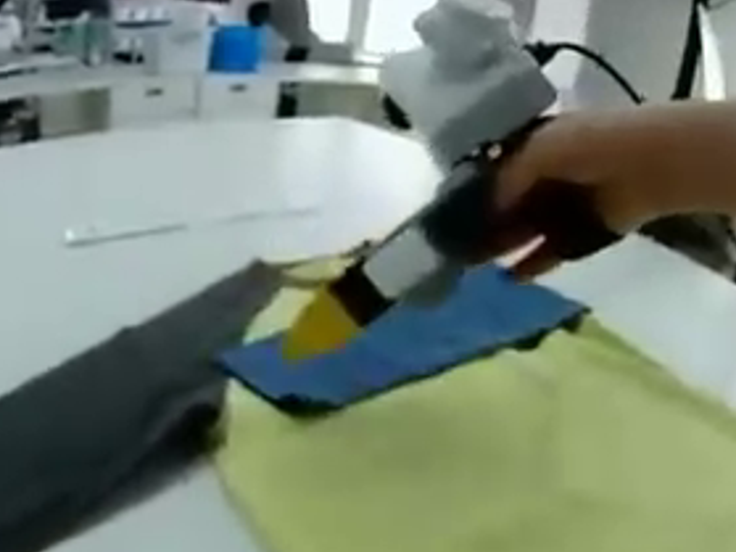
Judging by depth only, is pixel (x=220, y=270) nearer to the viewer than pixel (x=687, y=500)? No
What's farther from the viewpoint: pixel (x=423, y=77) or pixel (x=222, y=141)? Pixel (x=222, y=141)
What's the camera depth reading for pixel (x=521, y=17)? A rough figure will do. 3913 mm
What depth would a depth sensor at the camera report for pixel (x=420, y=56)? A rough figure will do. 244 mm
Estimate the distance that separates pixel (x=521, y=17) and pixel (x=687, y=500). A rough figure will do. 4345 mm
